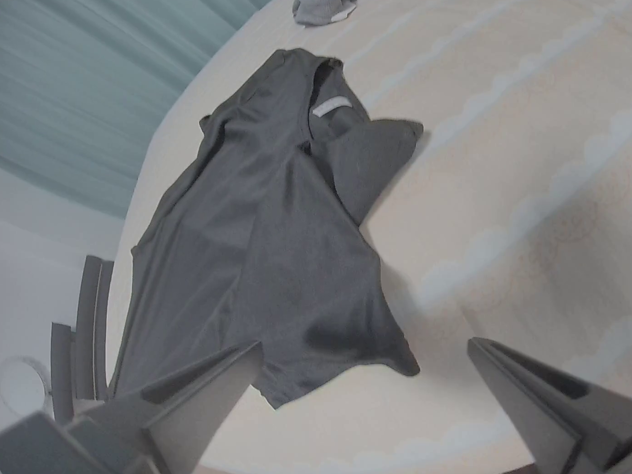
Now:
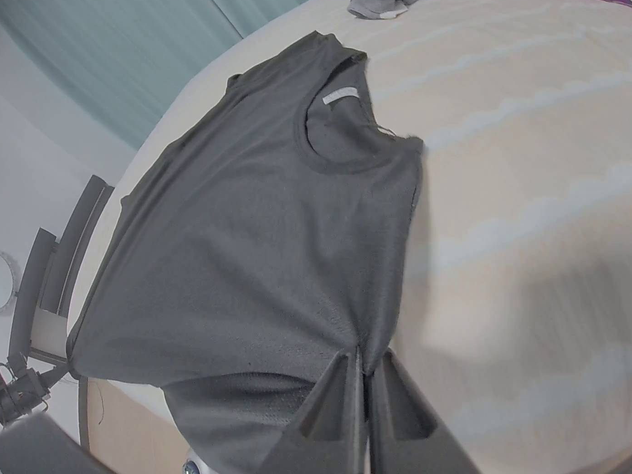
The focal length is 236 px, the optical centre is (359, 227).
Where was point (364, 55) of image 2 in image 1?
[337, 60]
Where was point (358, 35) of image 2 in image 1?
[318, 44]
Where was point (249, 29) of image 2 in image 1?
[196, 68]
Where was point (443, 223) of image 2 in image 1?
[484, 214]
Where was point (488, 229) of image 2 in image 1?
[528, 208]
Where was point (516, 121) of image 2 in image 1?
[516, 95]
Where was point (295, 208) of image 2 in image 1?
[329, 240]
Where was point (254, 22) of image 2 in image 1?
[198, 61]
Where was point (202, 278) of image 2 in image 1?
[250, 336]
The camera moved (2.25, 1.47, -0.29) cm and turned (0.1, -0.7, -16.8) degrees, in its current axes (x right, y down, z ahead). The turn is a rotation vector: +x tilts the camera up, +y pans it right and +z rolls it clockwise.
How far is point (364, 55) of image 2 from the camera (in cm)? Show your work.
In image 1: (337, 60)
Lens distortion: too large to triangulate
Depth ≈ 22.3 cm
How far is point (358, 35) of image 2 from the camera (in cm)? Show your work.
In image 1: (318, 44)
Lens distortion: too large to triangulate
Depth ≈ 27.6 cm
